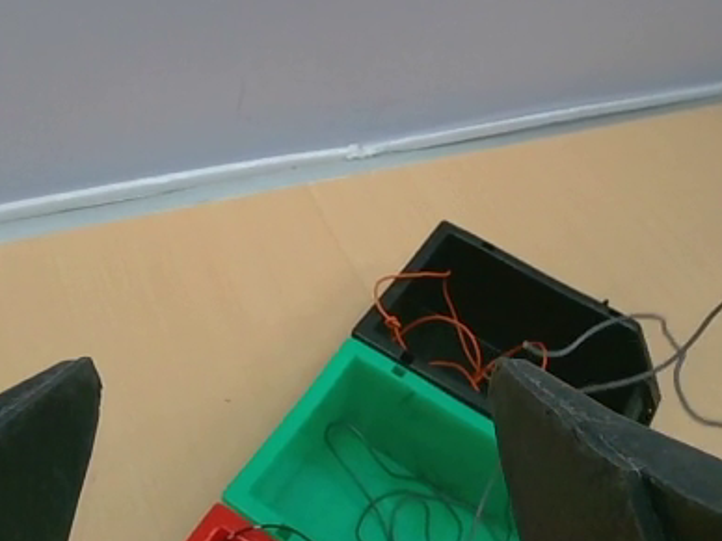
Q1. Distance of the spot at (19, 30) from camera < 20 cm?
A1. No

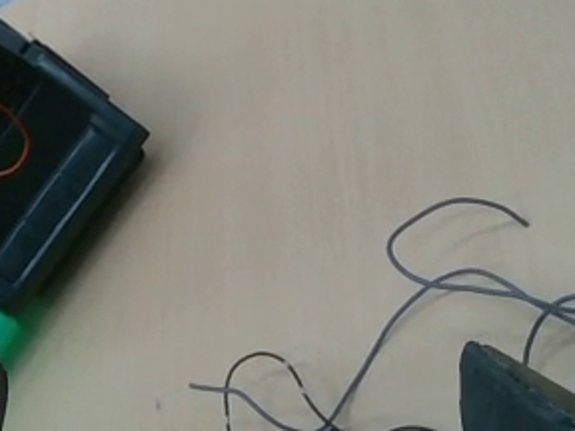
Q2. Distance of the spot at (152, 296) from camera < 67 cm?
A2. Yes

